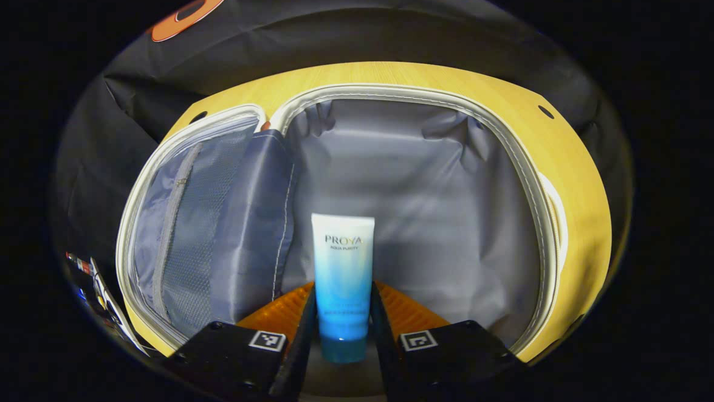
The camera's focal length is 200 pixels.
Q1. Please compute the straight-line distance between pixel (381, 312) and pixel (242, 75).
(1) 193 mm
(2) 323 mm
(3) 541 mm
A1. 3

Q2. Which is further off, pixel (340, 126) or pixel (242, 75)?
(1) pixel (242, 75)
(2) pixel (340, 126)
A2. 1

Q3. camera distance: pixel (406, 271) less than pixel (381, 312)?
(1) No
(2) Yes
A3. 1

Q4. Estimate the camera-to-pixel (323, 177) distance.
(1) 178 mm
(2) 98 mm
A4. 1

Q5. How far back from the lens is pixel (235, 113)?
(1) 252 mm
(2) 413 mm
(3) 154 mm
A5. 3

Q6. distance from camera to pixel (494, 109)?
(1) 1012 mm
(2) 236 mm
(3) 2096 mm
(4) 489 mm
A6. 2

